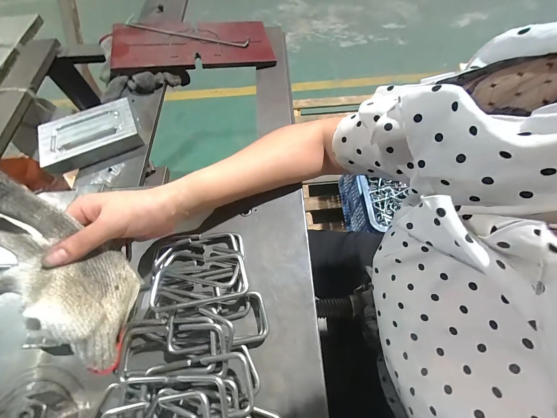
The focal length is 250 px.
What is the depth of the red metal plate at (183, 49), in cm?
51.5
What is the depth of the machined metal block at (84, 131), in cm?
40.5
